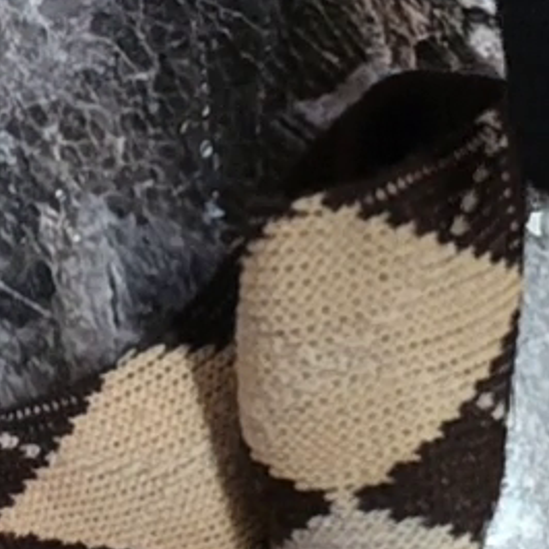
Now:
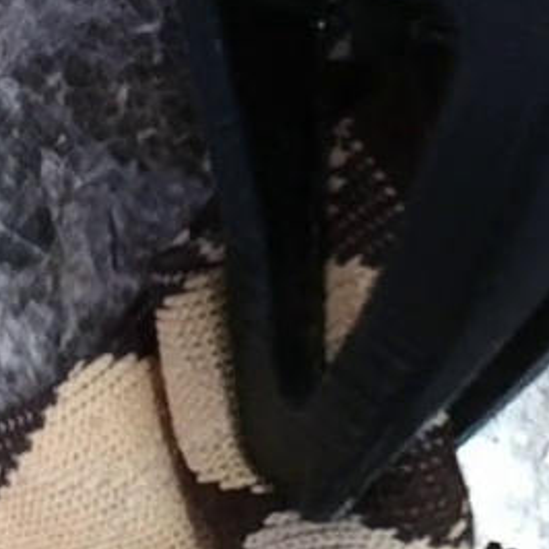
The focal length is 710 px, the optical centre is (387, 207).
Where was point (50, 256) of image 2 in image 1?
[50, 313]
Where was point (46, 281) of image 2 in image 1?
[47, 337]
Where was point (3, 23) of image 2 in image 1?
out of view
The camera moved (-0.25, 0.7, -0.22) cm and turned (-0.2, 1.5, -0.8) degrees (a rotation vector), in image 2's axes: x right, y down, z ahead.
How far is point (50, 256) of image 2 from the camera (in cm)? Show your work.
In image 1: (50, 313)
Lens distortion: too large to triangulate
Estimated depth ≈ 9.2 cm
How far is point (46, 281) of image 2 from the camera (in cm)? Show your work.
In image 1: (47, 337)
Lens distortion: too large to triangulate
Estimated depth ≈ 9.2 cm
